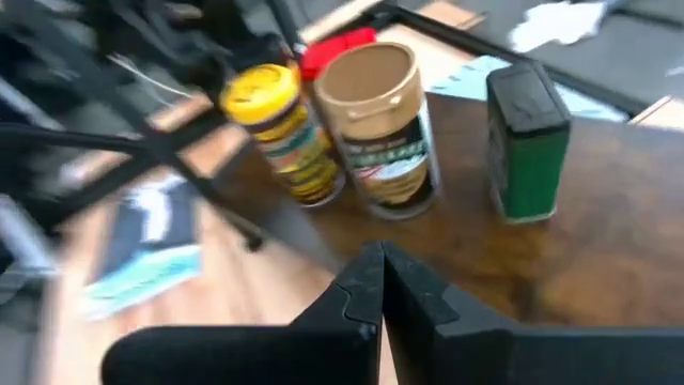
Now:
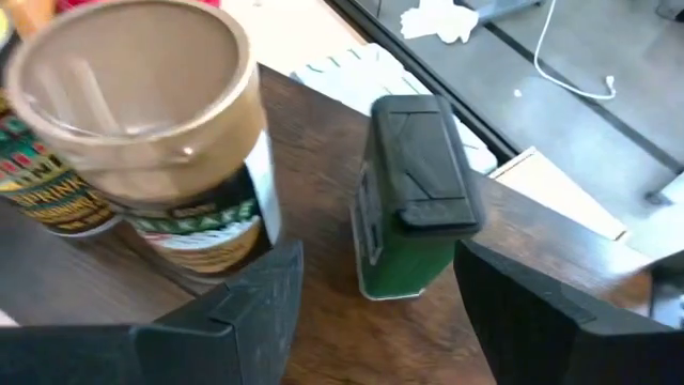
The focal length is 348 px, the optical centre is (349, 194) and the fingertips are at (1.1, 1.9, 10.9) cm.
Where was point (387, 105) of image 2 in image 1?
[495, 75]
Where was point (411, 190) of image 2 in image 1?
[518, 116]
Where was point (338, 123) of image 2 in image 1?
[466, 110]
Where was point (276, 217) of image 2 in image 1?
[437, 176]
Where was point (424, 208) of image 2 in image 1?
[527, 121]
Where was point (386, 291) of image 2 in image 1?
[520, 207]
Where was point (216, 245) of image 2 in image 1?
[406, 173]
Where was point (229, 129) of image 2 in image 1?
[411, 92]
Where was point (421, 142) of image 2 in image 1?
[523, 88]
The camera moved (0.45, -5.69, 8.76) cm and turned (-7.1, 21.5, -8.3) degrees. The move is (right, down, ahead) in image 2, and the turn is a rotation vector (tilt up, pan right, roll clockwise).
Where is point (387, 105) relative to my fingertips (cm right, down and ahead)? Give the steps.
Same point in image 1: (495, 75)
Lens distortion: small
Corrected for the turn = (495, 75) rotated by (7.1, -21.5, 8.3) degrees = (378, 50)
Disparity in y = 50 − 105 = -55 px
Pixels from centre = 50 − 194 = -144 px
Depth = (focal length × move down − pixels from centre × move ahead) ÷ disparity = (348 × (-5.69) − (-144) × 8.76) ÷ (-55) = (-1980.12 − (-1261.44)) ÷ (-55) = -718.68 ÷ (-55) = 13.1 cm
Right of the camera = (x − centre x) × depth ÷ focal length = (387 − 349) × 13.1 ÷ 348 = 1.4 cm
Down from the camera = (y − centre y) × depth ÷ focal length = (105 − 194) × 13.1 ÷ 348 = -3.4 cm
Offset = (right, down, depth) − fingertips = (1.4, -3.4, 13.1) − (1.1, 1.9, 10.9) = (0.3, -5.3, 2.2) cm
Between the fingers? no
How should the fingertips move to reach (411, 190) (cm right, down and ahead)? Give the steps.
Same point in image 1: (518, 116)
Lens distortion: small
Corrected for the turn = (518, 116) rotated by (7.1, -21.5, 8.3) degrees = (390, 94)
Disparity in y = 94 − 190 = -96 px
Pixels from centre = 94 − 194 = -100 px
Depth = (focal length × move down − pixels from centre × move ahead) ÷ disparity = (348 × (-5.69) − (-100) × 8.76) ÷ (-96) = (-1980.12 − (-876)) ÷ (-96) = -1104.12 ÷ (-96) = 11.5 cm
Right of the camera = (x − centre x) × depth ÷ focal length = (411 − 349) × 11.5 ÷ 348 = 2.0 cm
Down from the camera = (y − centre y) × depth ÷ focal length = (190 − 194) × 11.5 ÷ 348 = -0.1 cm
Offset = (right, down, depth) − fingertips = (2.0, -0.1, 11.5) − (1.1, 1.9, 10.9) = (0.9, -2.0, 0.6) cm
Between the fingers? maybe
